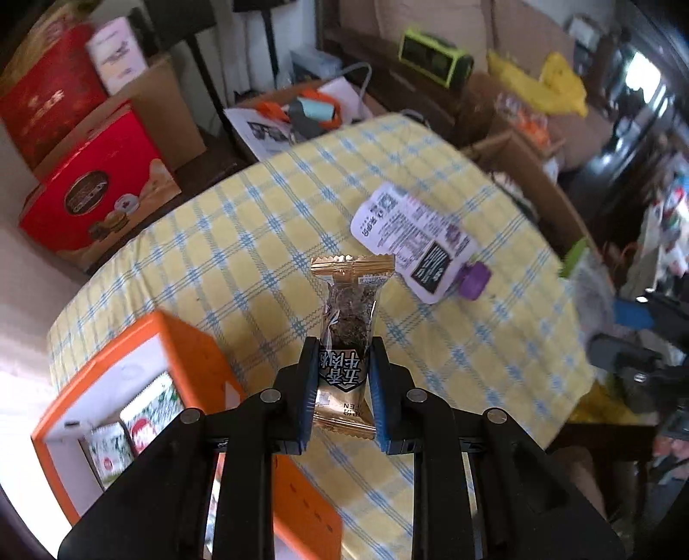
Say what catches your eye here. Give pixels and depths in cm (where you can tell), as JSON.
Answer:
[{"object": "small gold-and-clear snack packet", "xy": [350, 319]}, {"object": "purple cap", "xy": [474, 281], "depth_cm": 18.2}, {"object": "orange box", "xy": [190, 358], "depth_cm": 12.1}, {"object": "yellow checked tablecloth", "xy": [241, 241], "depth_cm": 22.2}]

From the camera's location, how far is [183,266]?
0.697 feet

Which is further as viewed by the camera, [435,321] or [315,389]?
[435,321]

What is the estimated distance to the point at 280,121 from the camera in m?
0.542

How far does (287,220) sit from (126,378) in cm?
19.1

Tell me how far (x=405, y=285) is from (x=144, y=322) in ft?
0.603

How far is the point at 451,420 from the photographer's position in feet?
0.211

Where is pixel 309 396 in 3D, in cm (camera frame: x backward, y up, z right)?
(-8.6, -4.2, -1.1)

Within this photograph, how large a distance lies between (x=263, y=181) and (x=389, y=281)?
161 mm

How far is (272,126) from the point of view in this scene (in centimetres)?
53.0

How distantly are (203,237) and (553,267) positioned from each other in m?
0.352

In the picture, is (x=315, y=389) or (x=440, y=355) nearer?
(x=315, y=389)

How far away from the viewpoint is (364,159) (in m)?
0.263

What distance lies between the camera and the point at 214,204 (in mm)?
238

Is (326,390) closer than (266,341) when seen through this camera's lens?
Yes

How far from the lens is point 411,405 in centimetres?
7.3

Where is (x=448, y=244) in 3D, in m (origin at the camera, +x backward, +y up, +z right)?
(-0.198, 0.027, 0.084)

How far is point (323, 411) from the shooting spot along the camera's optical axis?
0.108m
